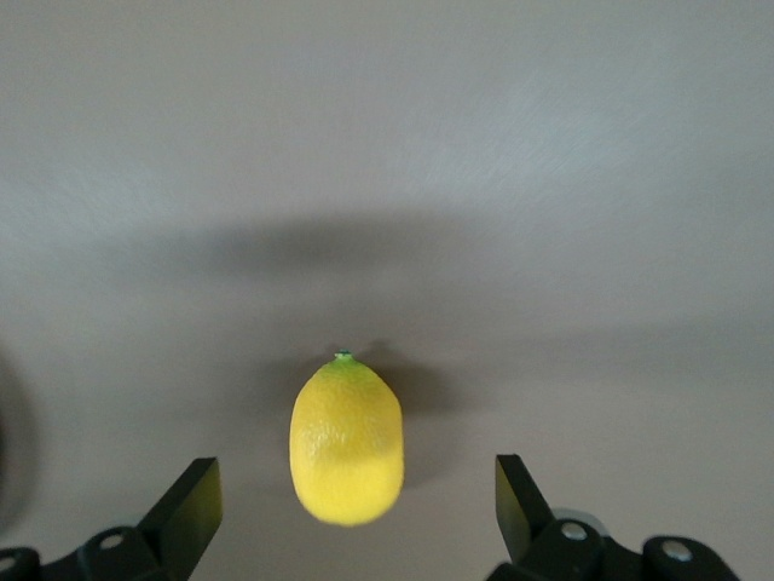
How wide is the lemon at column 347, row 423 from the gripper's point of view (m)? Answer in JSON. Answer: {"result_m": 0.056}
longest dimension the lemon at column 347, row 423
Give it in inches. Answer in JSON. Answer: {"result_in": 3.6}
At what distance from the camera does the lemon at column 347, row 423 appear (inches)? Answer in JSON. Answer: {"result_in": 9.0}
